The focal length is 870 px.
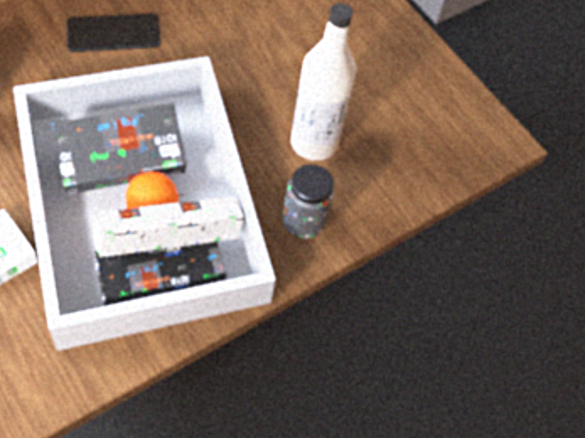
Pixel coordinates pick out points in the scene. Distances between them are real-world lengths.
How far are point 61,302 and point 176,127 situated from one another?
30.3 centimetres

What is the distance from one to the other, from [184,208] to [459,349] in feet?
3.985

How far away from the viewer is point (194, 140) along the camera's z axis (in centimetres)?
136.8

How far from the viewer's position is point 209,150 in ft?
4.468

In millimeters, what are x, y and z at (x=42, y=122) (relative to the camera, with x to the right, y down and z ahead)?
(-393, -153, 1358)

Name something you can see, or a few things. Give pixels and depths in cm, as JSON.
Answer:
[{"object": "phone", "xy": [113, 32], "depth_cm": 145.5}, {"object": "jar", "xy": [307, 201], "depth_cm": 121.0}, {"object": "box", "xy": [167, 226], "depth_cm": 117.0}]

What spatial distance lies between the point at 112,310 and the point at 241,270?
210 mm

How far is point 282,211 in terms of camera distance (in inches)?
52.10

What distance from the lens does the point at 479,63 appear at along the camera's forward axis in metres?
2.698

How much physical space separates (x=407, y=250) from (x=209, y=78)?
3.714 feet

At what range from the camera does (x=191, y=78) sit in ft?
4.513

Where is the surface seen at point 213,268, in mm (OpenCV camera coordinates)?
(-110, 69, 1210)

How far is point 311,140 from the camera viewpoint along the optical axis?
133.2 centimetres

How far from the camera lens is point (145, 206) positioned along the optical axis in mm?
1221

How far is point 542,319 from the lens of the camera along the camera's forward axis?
227.8cm
